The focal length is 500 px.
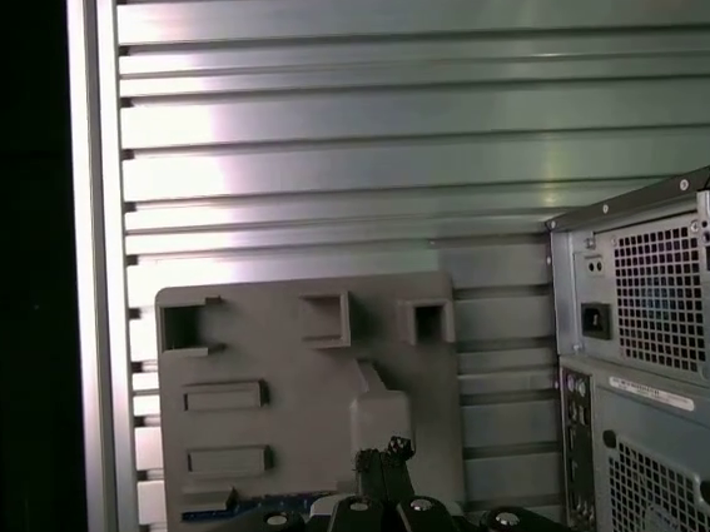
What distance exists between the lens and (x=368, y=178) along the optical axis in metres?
0.374

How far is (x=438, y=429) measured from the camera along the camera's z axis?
362 millimetres

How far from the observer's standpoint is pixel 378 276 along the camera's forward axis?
0.365 m

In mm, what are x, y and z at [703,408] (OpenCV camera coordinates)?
(157, 64, 222)

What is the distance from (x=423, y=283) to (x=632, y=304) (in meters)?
0.136

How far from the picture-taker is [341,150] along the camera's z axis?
37.5 centimetres

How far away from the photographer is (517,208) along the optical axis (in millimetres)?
379

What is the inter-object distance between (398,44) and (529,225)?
0.558 ft

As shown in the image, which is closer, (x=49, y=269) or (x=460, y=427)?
(x=460, y=427)

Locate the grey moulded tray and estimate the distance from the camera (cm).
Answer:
[277,346], 35.8 cm

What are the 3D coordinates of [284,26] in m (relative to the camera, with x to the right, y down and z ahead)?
(-0.053, -0.182, 0.378)

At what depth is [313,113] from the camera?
0.375m

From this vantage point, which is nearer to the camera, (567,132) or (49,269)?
(567,132)

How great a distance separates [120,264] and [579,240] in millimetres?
334

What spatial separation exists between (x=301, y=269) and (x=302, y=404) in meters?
0.099

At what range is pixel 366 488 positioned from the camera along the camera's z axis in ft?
0.464

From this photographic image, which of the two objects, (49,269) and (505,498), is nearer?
(505,498)

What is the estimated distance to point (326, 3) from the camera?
1.248 feet
